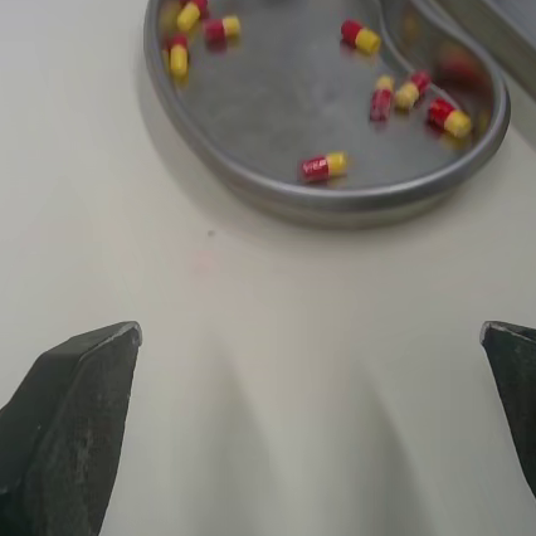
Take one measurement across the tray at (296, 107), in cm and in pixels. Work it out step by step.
True size ≈ 11.3 cm
Opposite edges: (165, 107), (508, 107)
Size in pixels = 508 - 165 = 343 px
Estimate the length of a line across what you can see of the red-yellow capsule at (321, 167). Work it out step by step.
True size ≈ 1.7 cm
Opposite edges: (301, 173), (348, 161)
Size in pixels = √((348 - 301)² + (173 - 161)²) = 49 px
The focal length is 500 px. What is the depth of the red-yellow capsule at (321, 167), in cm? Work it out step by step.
Distance from the camera = focal length · true size / size in pixels = 500 · 1.7 / 49 = 17.3 cm
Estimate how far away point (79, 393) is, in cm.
7.0
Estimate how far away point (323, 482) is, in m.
0.133
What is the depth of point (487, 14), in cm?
19.0
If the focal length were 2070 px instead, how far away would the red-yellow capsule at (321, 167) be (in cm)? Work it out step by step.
Distance from the camera = focal length · true size / size in pixels = 2070 · 1.7 / 49 = 71.8 cm
